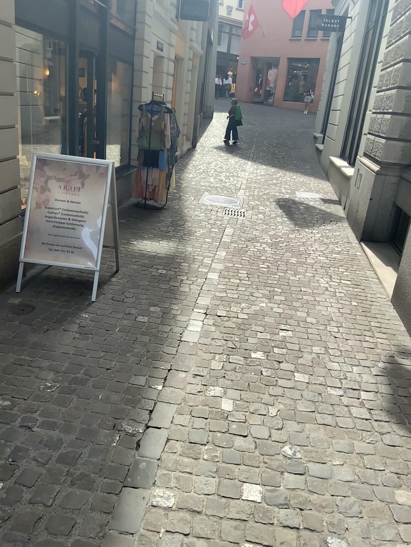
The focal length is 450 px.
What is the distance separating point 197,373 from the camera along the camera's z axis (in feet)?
9.30

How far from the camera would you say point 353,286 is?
473 centimetres

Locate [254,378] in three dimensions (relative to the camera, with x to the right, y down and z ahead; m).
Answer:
(0.31, 0.69, 2.84)

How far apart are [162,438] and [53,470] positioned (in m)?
0.53

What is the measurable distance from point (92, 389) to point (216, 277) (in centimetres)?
207

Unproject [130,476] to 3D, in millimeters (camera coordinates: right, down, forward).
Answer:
(-323, 913, 1983)

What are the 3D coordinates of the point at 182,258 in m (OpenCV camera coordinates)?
(-0.24, -0.10, 4.84)

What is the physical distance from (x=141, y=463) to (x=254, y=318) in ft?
5.99

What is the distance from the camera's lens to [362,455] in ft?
7.43

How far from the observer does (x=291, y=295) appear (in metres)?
4.24

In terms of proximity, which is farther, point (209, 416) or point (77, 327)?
point (77, 327)

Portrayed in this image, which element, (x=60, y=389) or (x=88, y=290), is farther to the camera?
(x=88, y=290)

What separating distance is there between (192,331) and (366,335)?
1.40 metres

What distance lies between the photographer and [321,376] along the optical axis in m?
2.94

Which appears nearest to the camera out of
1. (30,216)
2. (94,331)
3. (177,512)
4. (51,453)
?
(177,512)

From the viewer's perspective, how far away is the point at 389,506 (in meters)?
1.97

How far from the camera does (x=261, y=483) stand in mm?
2020

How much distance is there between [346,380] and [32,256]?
8.45 feet

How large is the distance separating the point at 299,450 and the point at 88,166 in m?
2.75

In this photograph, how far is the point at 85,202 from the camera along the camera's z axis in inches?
148

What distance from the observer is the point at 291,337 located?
135 inches

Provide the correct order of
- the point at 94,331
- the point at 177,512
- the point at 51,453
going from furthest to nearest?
1. the point at 94,331
2. the point at 51,453
3. the point at 177,512
